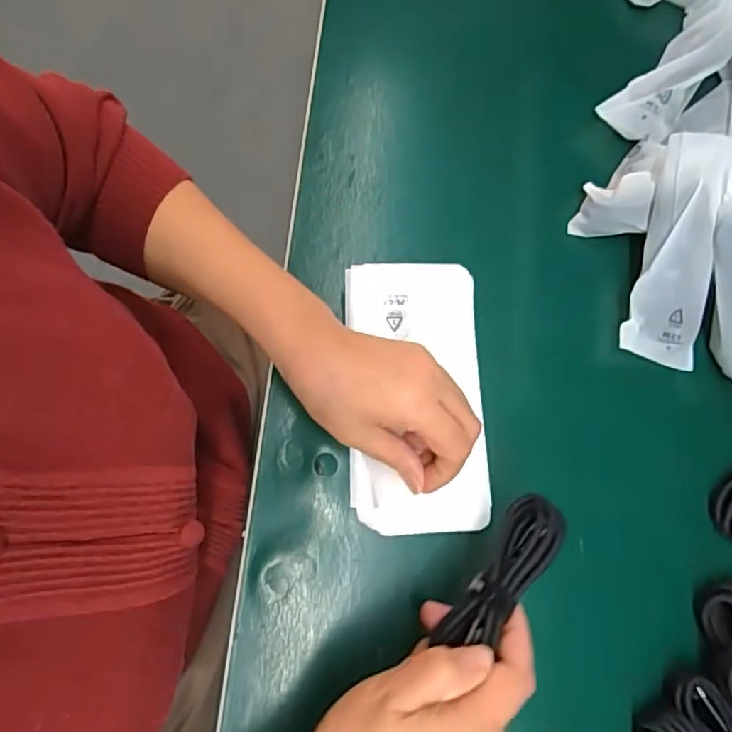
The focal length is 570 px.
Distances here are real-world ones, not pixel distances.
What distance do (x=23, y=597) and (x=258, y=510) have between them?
18.4 cm

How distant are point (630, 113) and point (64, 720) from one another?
48.7 centimetres

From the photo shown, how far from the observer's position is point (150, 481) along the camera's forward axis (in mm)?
240

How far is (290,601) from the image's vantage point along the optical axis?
0.367m

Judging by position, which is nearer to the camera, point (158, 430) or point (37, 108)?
point (158, 430)

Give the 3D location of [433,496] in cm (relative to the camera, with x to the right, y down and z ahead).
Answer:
(4.2, 8.3, 37.0)

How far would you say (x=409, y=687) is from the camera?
10.80 inches

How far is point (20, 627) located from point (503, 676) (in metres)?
0.211

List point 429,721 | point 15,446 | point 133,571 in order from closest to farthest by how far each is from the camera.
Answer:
point 15,446 → point 133,571 → point 429,721

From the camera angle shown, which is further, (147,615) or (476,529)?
(476,529)

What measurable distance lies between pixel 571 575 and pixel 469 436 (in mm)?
206

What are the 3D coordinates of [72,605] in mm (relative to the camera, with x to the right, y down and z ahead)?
(-111, 90, 214)

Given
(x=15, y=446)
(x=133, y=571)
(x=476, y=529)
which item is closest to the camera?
(x=15, y=446)

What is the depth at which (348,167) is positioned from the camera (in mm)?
422

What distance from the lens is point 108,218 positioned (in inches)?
12.93

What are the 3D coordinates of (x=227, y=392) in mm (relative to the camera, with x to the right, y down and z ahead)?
(-107, 20, 432)

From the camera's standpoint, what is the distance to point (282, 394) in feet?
1.269

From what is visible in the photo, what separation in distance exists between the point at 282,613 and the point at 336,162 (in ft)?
1.040

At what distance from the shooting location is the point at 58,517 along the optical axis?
208mm

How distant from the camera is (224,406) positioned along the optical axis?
0.413 m

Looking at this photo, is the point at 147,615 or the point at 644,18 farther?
the point at 644,18

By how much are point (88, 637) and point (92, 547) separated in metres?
0.033

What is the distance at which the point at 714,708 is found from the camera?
0.360 metres
